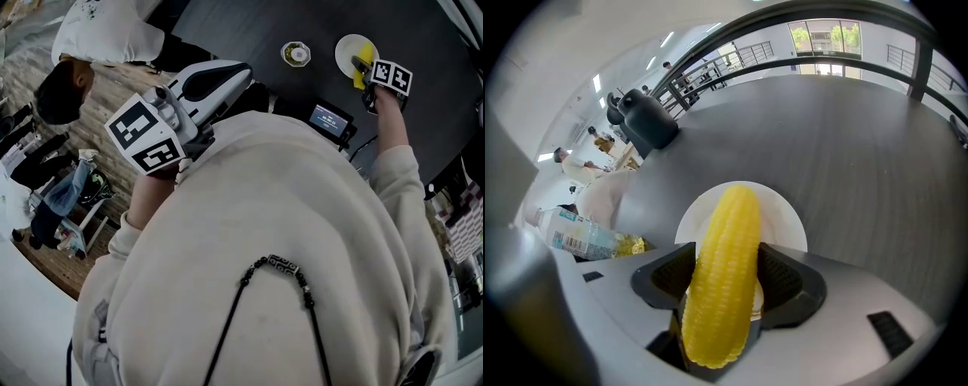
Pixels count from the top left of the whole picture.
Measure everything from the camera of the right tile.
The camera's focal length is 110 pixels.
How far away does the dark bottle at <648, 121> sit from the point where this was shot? Roughly 11.2 inches.
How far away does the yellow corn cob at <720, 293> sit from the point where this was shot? Roughly 2.4 inches.
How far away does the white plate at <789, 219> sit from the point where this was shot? Roughly 3.9 inches.
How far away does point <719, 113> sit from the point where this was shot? Roughly 11.8 inches.
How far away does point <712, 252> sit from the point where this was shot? Roughly 3.0 inches.
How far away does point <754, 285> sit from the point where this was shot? Roughly 2.8 inches.
